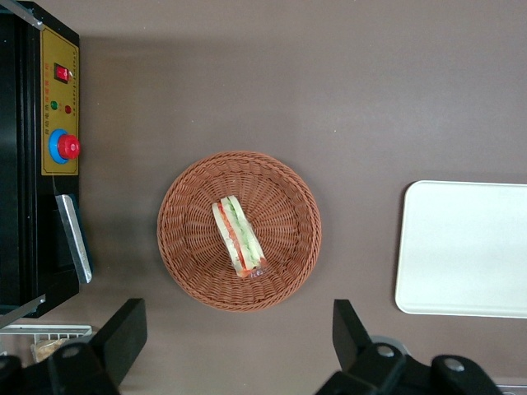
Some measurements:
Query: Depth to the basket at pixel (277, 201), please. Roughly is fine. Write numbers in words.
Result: five hundred ninety-eight millimetres
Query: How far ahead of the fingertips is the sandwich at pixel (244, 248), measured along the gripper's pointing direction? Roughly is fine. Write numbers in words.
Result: three hundred forty-six millimetres
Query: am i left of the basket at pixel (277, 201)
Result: yep
